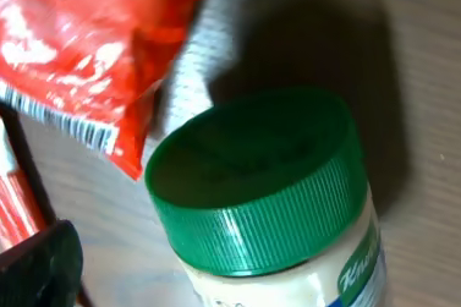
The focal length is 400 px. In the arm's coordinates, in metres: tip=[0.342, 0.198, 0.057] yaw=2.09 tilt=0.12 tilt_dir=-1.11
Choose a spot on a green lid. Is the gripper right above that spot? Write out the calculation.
Green lid: at (253, 181)
Spot straight below the gripper: (269, 235)
Offset right in the image ≈ -0.005 m
Offset up in the image ≈ 0.010 m
Image right, in the arm's axes = (cos(yaw), sin(yaw)) = (cos(2.09), sin(2.09)) = (-0.496, 0.868)
Image up, in the arm's axes = (-sin(yaw), cos(yaw)) = (-0.868, -0.496)
Move = offset right × image right + offset up × image up = -0.005 × (-0.496, 0.868) + 0.010 × (-0.868, -0.496) = (-0.006, -0.009) m
Target = tip + move = (0.342, 0.198) + (-0.006, -0.009) = (0.336, 0.189) m
Length of the move = √((-0.006)² + (-0.009)²) = 0.011 m
Lined up (within 0.02 m)? 0.011 < 0.02, so yes
